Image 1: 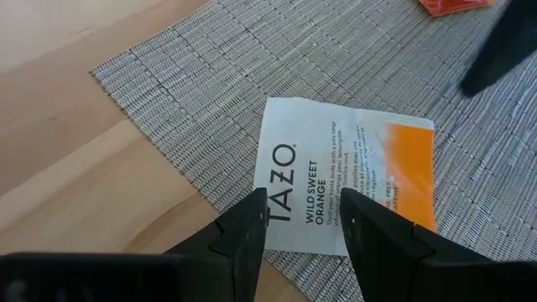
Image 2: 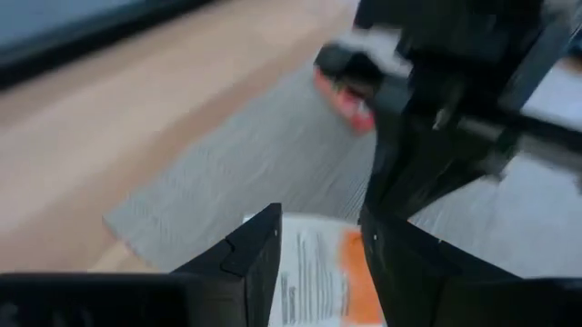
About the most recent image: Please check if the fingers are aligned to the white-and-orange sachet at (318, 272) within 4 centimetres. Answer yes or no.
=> No.
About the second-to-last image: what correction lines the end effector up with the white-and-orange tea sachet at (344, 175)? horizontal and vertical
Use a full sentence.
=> Getting the TCP in line with the white-and-orange tea sachet at (344, 175) takes 2.4 centimetres right and 0.3 centimetres up.
